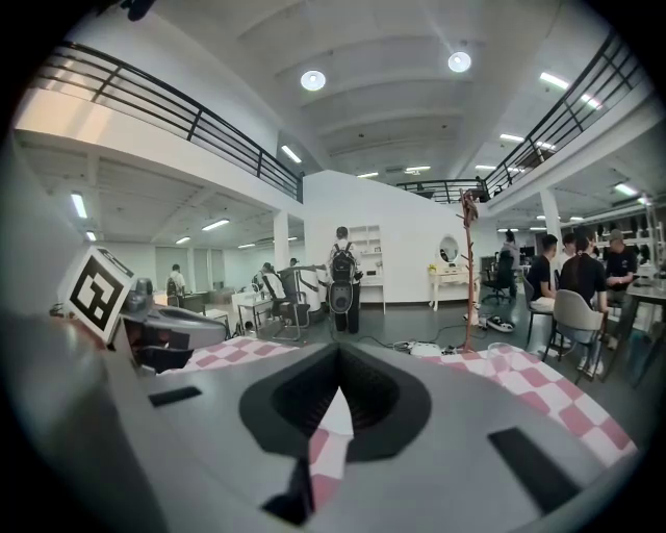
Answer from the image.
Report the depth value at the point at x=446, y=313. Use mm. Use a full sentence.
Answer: Measured from the camera, the point at x=446, y=313 is 2594 mm away.
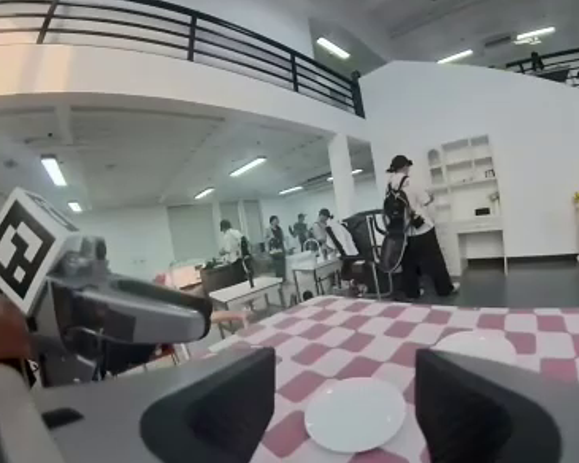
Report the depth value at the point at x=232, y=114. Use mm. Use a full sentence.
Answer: Measured from the camera, the point at x=232, y=114 is 2677 mm away.
